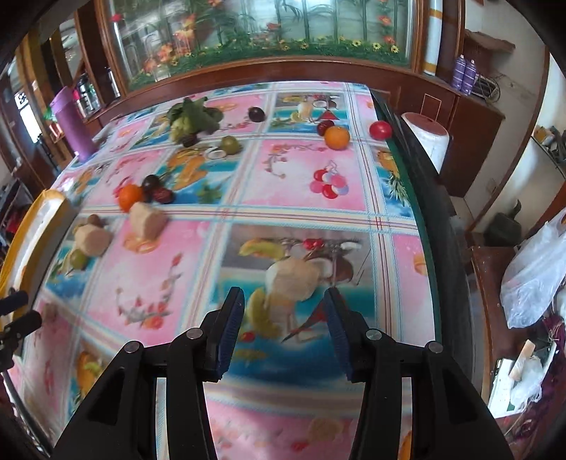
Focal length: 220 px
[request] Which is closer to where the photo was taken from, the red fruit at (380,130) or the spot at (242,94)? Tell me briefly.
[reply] The red fruit at (380,130) is closest.
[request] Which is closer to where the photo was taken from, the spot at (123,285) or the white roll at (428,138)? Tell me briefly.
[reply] The spot at (123,285) is closest.
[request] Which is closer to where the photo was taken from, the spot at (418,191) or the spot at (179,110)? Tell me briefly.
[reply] The spot at (418,191) is closest.
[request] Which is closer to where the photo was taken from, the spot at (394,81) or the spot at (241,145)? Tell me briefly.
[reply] The spot at (241,145) is closest.
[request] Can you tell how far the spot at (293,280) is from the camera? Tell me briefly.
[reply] That's 150 mm.
